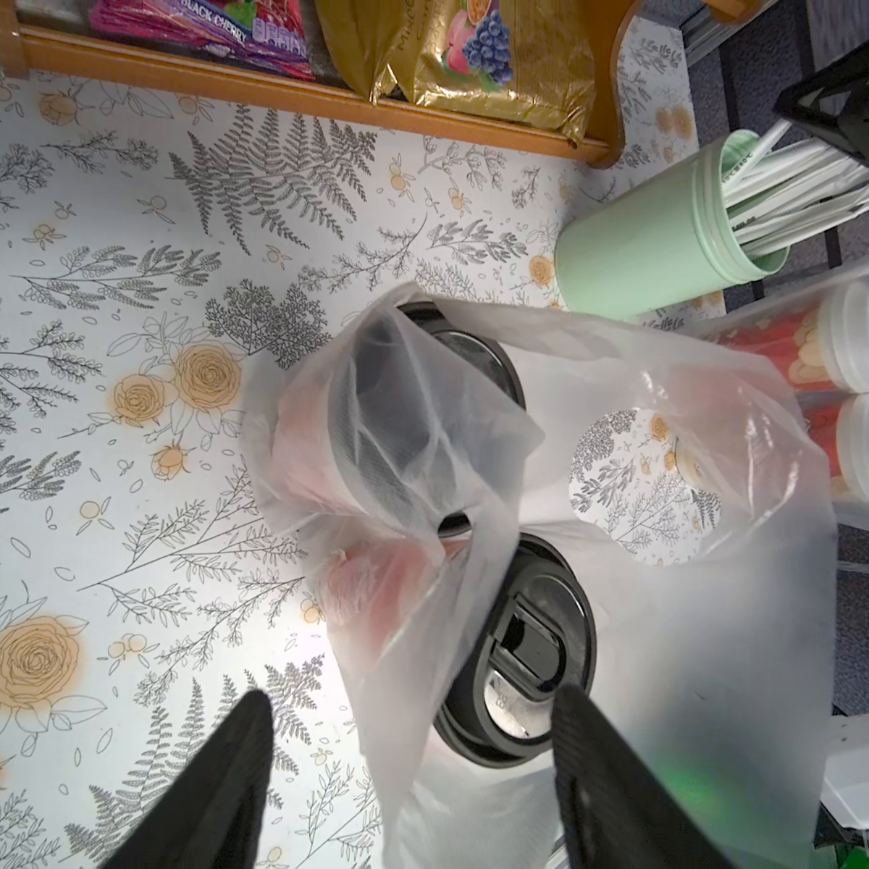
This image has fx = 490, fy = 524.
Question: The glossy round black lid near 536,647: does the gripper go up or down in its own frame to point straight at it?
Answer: To aim directly at the glossy round black lid near 536,647, the end effector must shift, in its own frame, down.

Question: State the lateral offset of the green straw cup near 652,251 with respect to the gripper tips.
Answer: For the green straw cup near 652,251: 0.199 m right.

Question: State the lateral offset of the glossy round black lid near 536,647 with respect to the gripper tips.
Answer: For the glossy round black lid near 536,647: 0.053 m right.

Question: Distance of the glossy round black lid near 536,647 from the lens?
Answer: The camera is 0.195 m from the glossy round black lid near 536,647.

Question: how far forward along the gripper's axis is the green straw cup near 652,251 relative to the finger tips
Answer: 0.348 m ahead.

